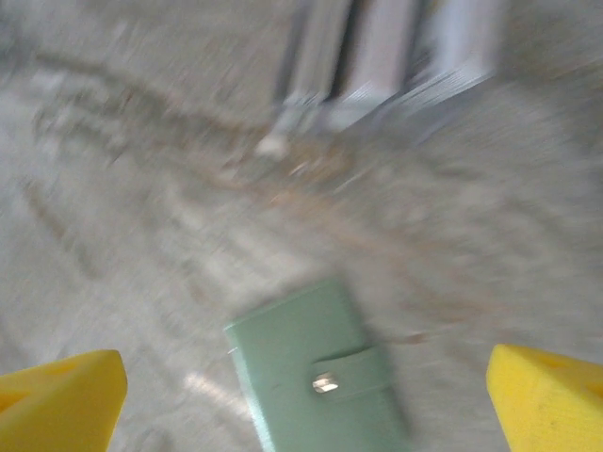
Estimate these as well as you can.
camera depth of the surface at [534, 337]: 19.1 centimeters
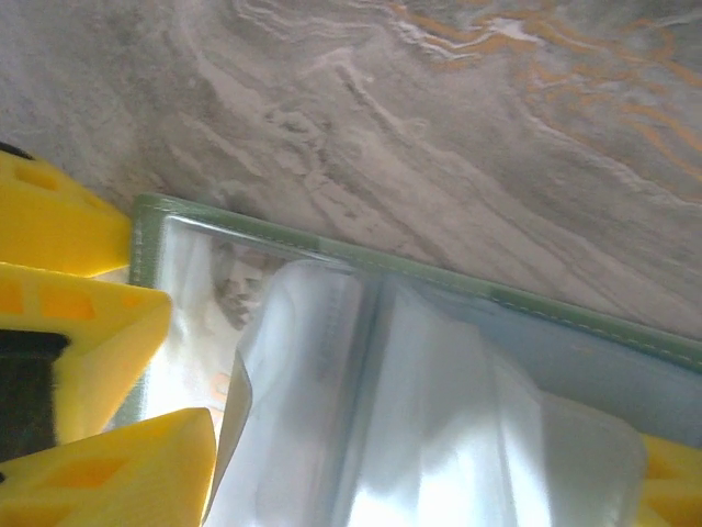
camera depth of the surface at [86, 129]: 13.7 centimeters
